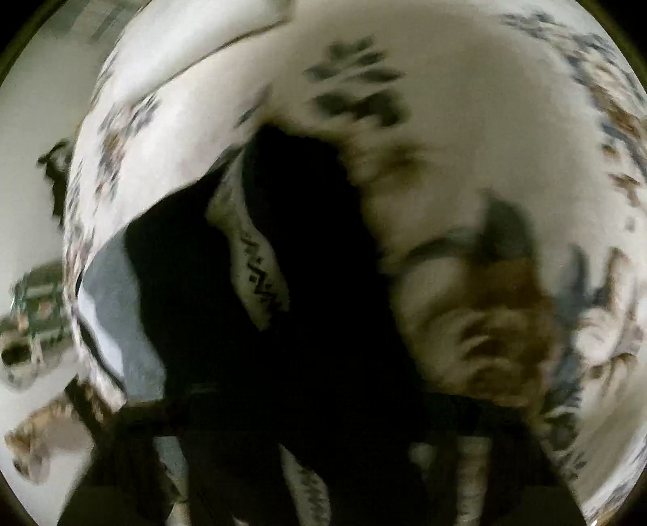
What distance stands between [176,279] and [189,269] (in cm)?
1.2

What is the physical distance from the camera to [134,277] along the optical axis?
15.2 centimetres

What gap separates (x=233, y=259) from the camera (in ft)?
0.442

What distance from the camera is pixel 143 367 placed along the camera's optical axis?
15.3 centimetres

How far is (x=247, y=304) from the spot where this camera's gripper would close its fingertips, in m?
0.048

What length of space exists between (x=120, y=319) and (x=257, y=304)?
0.491 ft

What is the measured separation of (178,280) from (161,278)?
19 mm

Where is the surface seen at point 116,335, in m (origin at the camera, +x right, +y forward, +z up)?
(-0.195, 0.165, -0.059)

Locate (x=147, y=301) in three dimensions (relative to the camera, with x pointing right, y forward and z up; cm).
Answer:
(-12.9, 14.6, -2.1)

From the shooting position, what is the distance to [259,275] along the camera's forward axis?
0.428 ft

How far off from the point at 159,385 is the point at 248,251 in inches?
5.10

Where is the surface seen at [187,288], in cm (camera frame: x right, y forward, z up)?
(-8.6, 13.8, -1.0)

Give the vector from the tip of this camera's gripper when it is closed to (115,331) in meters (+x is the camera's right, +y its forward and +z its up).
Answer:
(-0.197, 0.036, -0.019)

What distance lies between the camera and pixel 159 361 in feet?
0.463

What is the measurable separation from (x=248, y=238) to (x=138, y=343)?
0.134 m

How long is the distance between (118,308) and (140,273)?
5.7 centimetres

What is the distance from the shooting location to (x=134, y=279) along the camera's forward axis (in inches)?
5.98

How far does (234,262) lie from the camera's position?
0.134 metres

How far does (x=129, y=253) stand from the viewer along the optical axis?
0.153 m

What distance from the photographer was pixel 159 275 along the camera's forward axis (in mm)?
144
